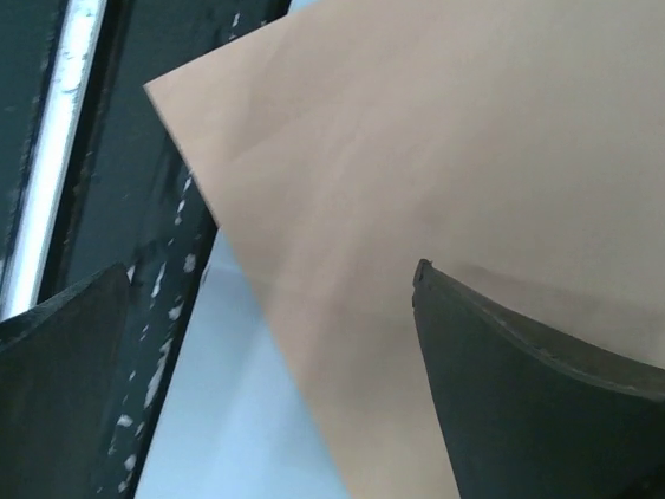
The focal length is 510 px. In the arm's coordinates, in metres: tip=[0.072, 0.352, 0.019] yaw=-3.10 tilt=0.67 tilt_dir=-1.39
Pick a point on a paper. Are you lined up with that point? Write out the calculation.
Paper: pixel (494, 118)
Going straight down, the gripper lands at: (275, 261)
Gap right in the picture ≈ 0.065 m
Gap up in the picture ≈ 0.045 m
Picture right, in the arm's axes = (cos(yaw), sin(yaw)) = (cos(-3.10), sin(-3.10)) = (-0.999, -0.042)
Picture up, in the arm's axes = (-sin(yaw), cos(yaw)) = (0.042, -0.999)
Move = gap right · picture right + gap up · picture up = 0.065 · (-0.999, -0.042) + 0.045 · (0.042, -0.999) = (-0.063, -0.048) m
Target = tip + move = (0.072, 0.352) + (-0.063, -0.048) = (0.009, 0.304) m
Length of the move = √((-0.063)² + (-0.048)²) = 0.079 m
Lined up (within 0.02 m)? 0.079 ≥ 0.02, so no
